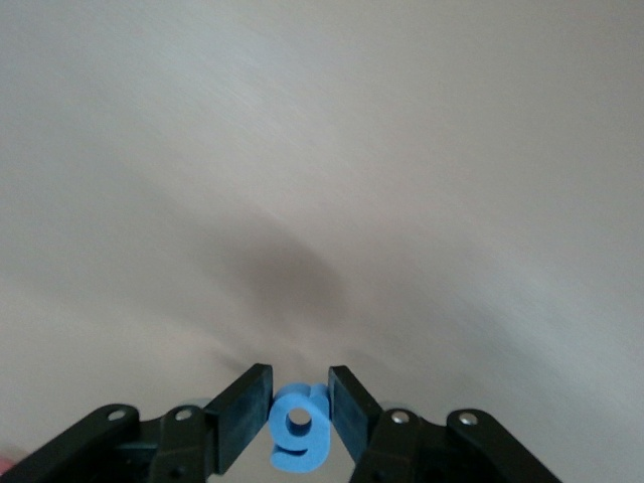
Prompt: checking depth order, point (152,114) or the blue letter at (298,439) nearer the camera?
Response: The blue letter at (298,439)

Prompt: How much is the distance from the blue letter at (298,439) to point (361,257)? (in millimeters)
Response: About 84 millimetres

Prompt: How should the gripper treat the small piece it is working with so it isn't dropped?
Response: Keep a steady, gentle squeeze on its sides and avoid sudden movements.

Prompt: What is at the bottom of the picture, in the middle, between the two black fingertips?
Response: A blue piece shaped like a 9 or a g

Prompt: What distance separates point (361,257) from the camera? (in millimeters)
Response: About 188 millimetres

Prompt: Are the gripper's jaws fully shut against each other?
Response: No, they are held slightly apart by the piece between them.

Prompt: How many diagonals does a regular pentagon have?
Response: A regular pentagon has five diagonals.

